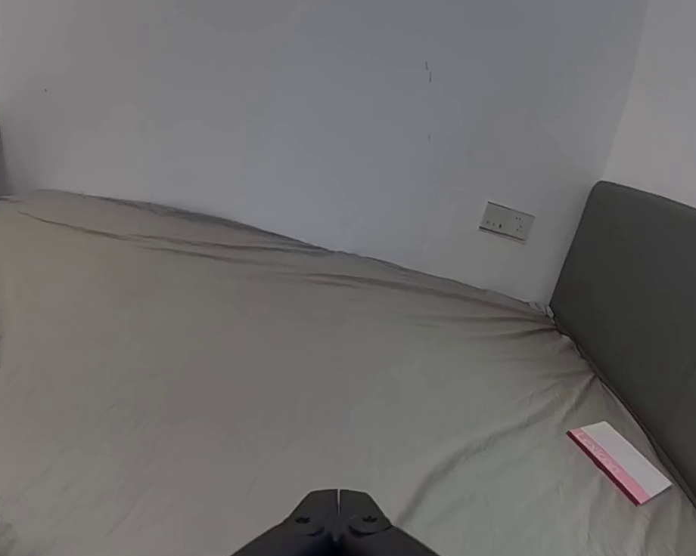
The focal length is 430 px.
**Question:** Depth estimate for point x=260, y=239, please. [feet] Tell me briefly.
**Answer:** Point x=260, y=239 sits 4.4 feet from the camera.

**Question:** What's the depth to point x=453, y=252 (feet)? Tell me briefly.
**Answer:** The camera depth at point x=453, y=252 is 4.7 feet.

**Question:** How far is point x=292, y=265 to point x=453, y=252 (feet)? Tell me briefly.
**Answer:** The 3D distance between point x=292, y=265 and point x=453, y=252 comes to 1.9 feet.

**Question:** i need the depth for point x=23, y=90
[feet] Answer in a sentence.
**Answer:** The distance between the camera and point x=23, y=90 comes out to 4.2 feet.

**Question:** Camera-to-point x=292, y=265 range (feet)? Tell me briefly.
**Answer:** Along the camera's viewing axis, point x=292, y=265 is 4.0 feet out.

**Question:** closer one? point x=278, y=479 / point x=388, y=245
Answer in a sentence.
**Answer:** Of point x=278, y=479 and point x=388, y=245, the one in front from the camera's view is point x=278, y=479.

